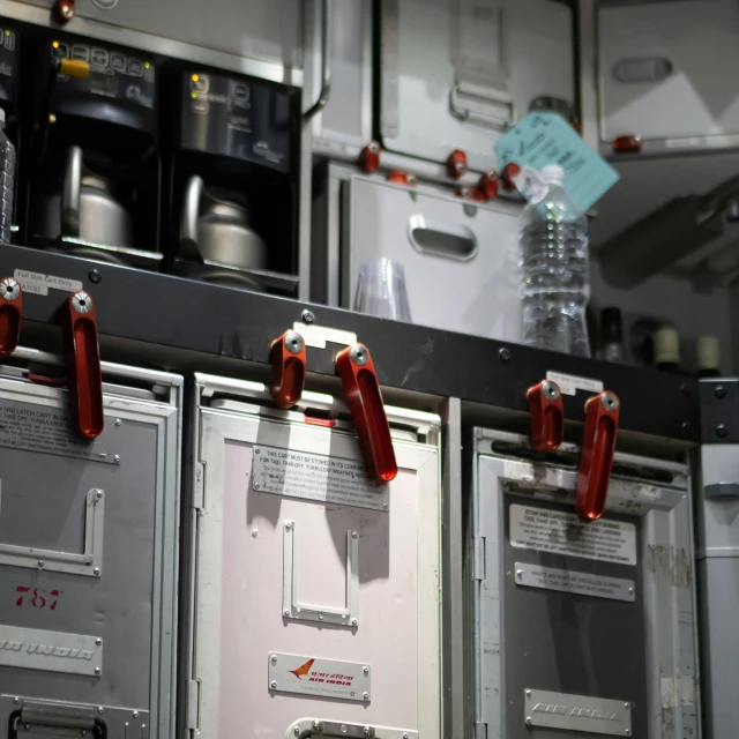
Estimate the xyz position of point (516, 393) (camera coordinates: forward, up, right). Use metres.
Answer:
(2.61, -0.04, 0.27)

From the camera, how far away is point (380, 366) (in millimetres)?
2480

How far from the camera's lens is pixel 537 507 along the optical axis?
2.58m

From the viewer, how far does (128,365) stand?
7.70 ft

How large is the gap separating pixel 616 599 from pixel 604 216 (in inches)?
47.0

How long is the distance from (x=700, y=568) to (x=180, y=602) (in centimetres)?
106

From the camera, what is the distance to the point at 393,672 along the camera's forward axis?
91.9 inches

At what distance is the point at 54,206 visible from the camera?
2.51 meters

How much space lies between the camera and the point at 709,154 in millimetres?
3162

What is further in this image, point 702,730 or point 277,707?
point 702,730

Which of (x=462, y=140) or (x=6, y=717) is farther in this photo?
(x=462, y=140)

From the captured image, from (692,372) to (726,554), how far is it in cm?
93

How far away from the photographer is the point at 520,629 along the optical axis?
249 cm

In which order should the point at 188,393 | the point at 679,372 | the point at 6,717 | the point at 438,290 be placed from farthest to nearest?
the point at 679,372, the point at 438,290, the point at 188,393, the point at 6,717

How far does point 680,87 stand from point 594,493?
3.62 ft

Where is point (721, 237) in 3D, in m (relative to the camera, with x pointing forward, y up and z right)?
(3.49, 0.32, 0.86)

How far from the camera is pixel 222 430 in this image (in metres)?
2.30

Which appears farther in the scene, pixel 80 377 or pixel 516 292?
pixel 516 292

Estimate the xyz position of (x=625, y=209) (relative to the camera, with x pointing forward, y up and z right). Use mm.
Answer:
(3447, 387, 619)

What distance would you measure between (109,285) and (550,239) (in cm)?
110

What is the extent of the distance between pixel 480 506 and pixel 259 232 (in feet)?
2.25

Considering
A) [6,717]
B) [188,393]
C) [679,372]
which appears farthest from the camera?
[679,372]

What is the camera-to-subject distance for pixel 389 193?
9.37 feet
